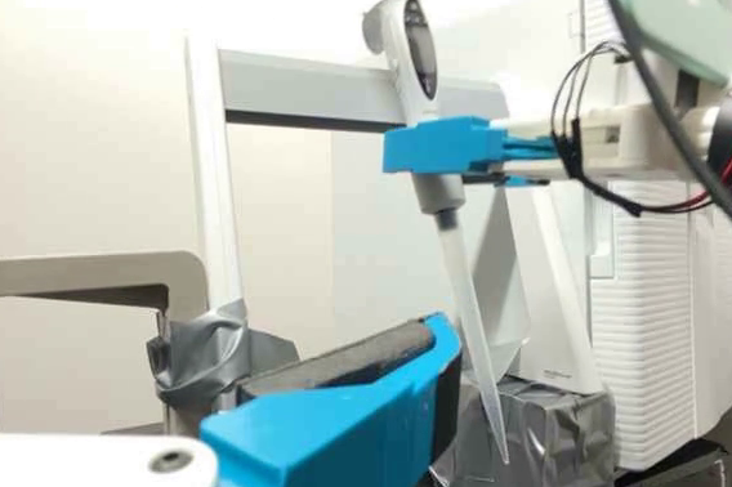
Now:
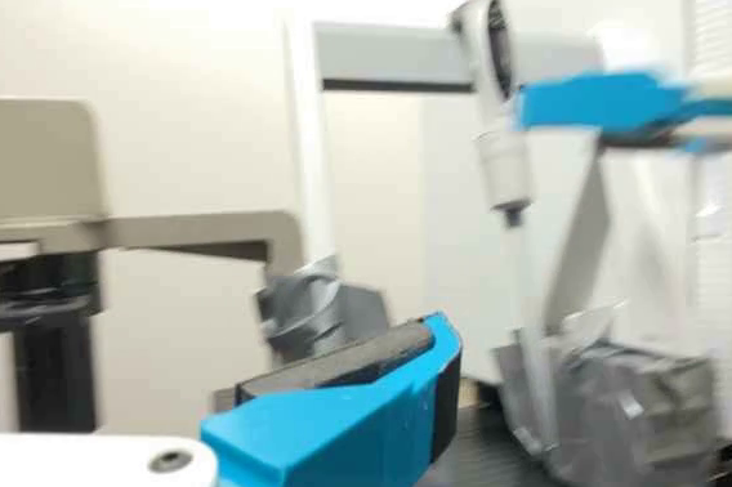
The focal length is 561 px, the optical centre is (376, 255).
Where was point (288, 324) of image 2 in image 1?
[186, 376]
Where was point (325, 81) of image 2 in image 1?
[229, 112]
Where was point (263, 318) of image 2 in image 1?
[157, 370]
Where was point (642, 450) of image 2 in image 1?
[551, 486]
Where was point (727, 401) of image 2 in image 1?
[622, 433]
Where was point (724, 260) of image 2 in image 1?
[617, 298]
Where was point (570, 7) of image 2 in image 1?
[474, 52]
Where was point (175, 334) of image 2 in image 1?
[54, 375]
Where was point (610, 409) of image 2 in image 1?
[521, 444]
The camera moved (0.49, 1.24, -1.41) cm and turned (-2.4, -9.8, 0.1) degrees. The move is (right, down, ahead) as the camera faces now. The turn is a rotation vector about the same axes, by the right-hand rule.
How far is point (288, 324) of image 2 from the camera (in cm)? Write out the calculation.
Same point in image 1: (186, 376)
Lens distortion: small
Corrected for the turn = (186, 376) rotated by (2.4, 9.8, -0.1) degrees = (289, 347)
Shift in y = 347 - 324 = 23 px
Pixels from centre = 347 - 255 = 92 px
Depth = (focal length × move down - pixels from centre × move ahead) / shift = (561 × 1.24 - 92 × (-1.41)) / 23 = (695.64 - (-129.72)) / 23 = 825.36 / 23 = 35.9 cm
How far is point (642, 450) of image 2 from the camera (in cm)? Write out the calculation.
Same point in image 1: (551, 486)
Lens distortion: small
Corrected for the turn = (551, 486) rotated by (2.4, 9.8, -0.1) degrees = (660, 474)
Shift in y = 474 - 450 = 24 px
Pixels from centre = 474 - 255 = 219 px
Depth = (focal length × move down - pixels from centre × move ahead) / shift = (561 × 1.24 - 219 × (-1.41)) / 24 = (695.64 - (-308.79)) / 24 = 1004.43 / 24 = 41.9 cm
